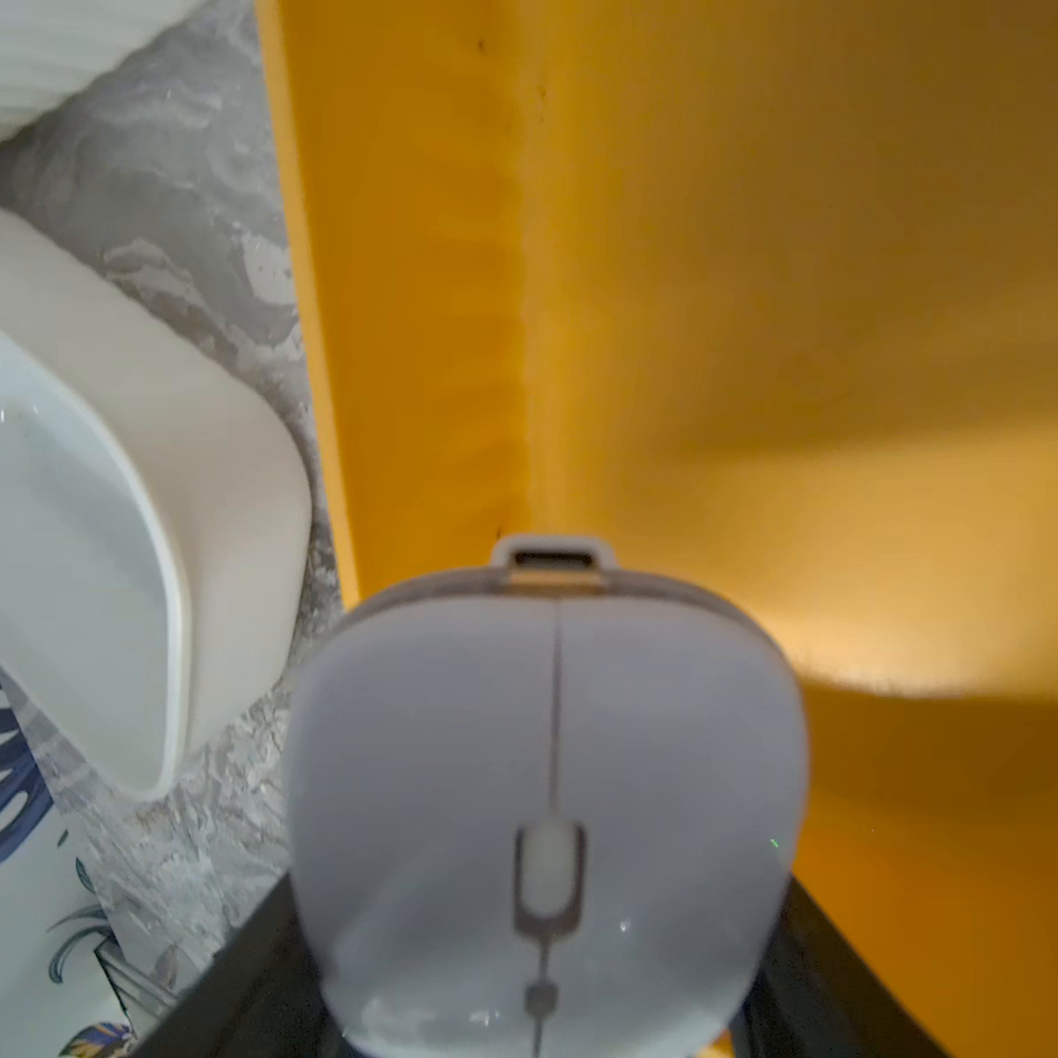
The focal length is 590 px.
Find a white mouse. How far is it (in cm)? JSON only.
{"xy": [545, 755], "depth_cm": 6.2}
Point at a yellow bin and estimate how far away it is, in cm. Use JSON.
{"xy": [915, 310], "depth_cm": 12.1}
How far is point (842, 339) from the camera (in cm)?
12.9
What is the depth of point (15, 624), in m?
0.27
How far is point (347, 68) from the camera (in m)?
0.11
